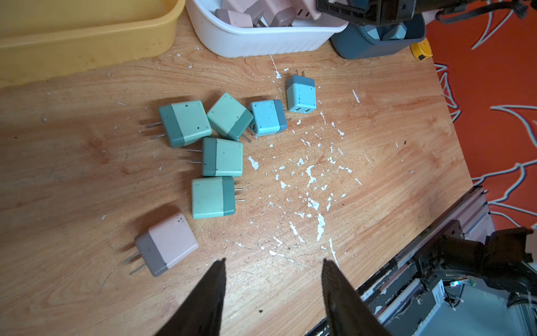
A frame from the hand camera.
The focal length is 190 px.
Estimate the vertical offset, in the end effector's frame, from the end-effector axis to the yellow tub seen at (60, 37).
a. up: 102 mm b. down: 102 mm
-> a. up: 102 mm
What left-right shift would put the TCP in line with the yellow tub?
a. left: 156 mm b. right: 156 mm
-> a. left: 156 mm
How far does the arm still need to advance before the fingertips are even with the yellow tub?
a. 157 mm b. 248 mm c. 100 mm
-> c. 100 mm
